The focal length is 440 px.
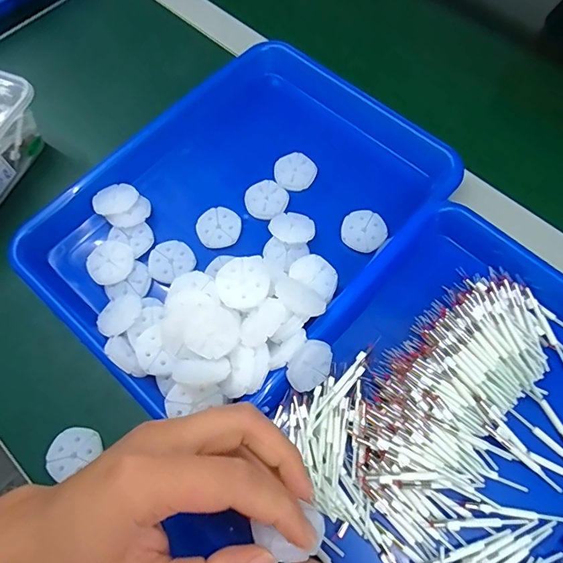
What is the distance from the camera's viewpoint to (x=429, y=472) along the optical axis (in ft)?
0.938

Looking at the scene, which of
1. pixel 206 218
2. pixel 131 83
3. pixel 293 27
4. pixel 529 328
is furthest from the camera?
pixel 293 27

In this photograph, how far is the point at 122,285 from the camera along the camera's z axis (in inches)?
14.27

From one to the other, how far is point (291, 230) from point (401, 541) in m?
0.241

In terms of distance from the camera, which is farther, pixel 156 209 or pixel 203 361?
pixel 156 209

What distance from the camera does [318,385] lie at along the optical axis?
32.5cm

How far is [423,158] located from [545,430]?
24.4 cm

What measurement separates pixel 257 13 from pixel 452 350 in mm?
1381

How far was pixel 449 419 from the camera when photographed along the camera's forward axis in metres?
0.300

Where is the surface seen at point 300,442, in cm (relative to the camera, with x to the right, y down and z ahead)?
(1.3, 11.1, 30.4)

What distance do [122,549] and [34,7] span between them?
57.8 centimetres

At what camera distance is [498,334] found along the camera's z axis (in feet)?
1.043

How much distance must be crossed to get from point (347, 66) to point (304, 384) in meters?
1.508

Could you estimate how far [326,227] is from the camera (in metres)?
0.392

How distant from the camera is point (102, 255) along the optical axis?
36.2 centimetres

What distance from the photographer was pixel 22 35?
509 millimetres

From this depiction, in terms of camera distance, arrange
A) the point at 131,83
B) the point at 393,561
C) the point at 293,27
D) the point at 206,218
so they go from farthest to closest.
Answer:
1. the point at 293,27
2. the point at 131,83
3. the point at 206,218
4. the point at 393,561

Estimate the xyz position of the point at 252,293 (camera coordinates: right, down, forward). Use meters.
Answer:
(-0.021, 0.009, 0.312)

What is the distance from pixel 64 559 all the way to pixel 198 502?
0.067 metres

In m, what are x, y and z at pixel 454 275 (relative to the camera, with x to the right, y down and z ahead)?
(0.140, -0.005, 0.354)

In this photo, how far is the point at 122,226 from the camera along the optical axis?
38.0 cm

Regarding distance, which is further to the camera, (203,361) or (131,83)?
(131,83)

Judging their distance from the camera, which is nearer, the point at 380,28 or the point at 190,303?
the point at 190,303
